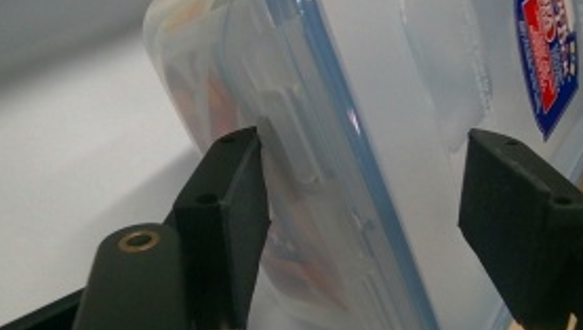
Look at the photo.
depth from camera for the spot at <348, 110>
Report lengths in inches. Looks like 3.4 inches.
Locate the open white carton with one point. I'd need a view that shows the open white carton, and this one doesn't.
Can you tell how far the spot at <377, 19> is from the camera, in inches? Maybe 4.3 inches.
